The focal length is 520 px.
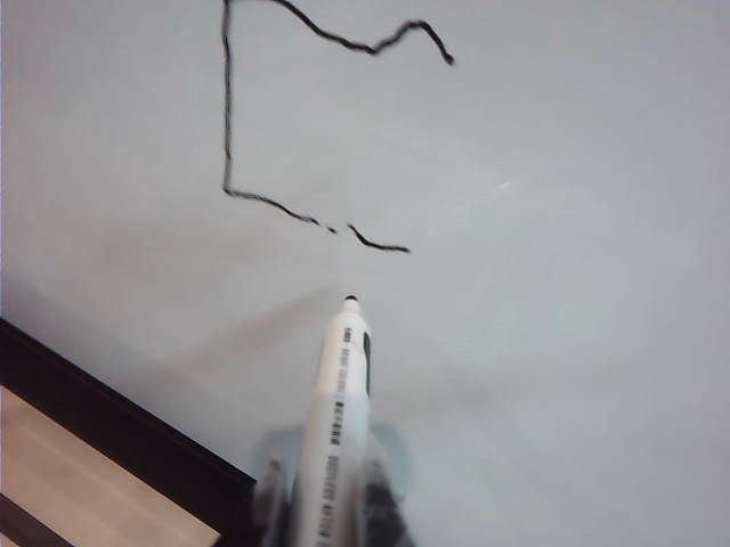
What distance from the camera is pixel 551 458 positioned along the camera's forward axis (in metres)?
0.208

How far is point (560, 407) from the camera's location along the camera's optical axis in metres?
0.195

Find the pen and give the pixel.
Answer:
(340, 389)

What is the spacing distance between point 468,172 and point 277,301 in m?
0.112

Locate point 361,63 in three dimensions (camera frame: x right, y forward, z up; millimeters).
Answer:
(-3, 172, 69)

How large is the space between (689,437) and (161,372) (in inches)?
10.62

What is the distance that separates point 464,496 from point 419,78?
0.601 feet

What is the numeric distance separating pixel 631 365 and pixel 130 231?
0.234 m

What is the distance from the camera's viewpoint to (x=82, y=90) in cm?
23.7

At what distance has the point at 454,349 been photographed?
0.206 metres

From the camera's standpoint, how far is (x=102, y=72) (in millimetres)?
226

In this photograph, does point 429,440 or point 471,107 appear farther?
point 429,440

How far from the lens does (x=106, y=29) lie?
0.214 m

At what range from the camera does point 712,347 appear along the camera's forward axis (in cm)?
16.1

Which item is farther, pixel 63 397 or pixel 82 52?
pixel 63 397

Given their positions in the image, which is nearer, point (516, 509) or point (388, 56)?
point (388, 56)

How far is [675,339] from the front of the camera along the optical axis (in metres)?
0.165

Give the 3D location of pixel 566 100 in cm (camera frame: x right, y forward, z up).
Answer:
(5.6, 15.0, 4.9)
